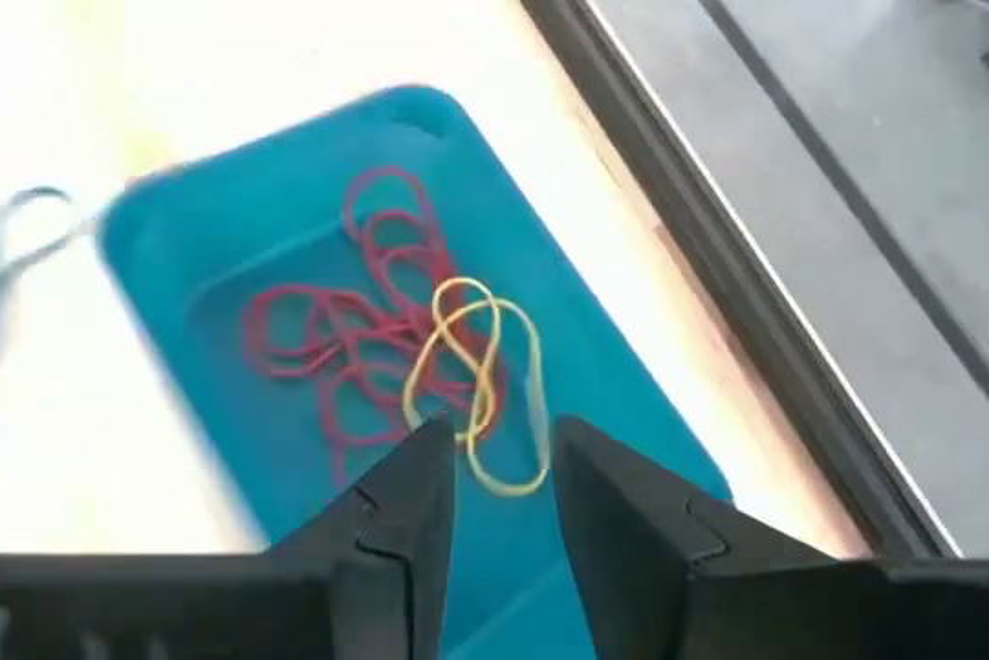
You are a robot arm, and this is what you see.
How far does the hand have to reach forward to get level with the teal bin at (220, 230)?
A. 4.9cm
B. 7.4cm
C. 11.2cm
C

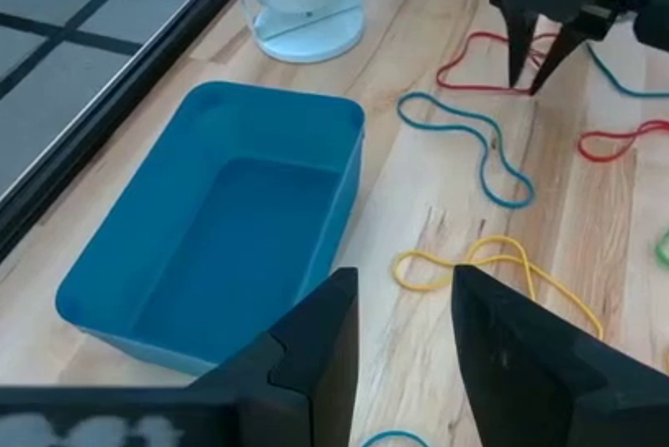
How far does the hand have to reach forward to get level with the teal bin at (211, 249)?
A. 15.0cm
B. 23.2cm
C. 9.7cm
B

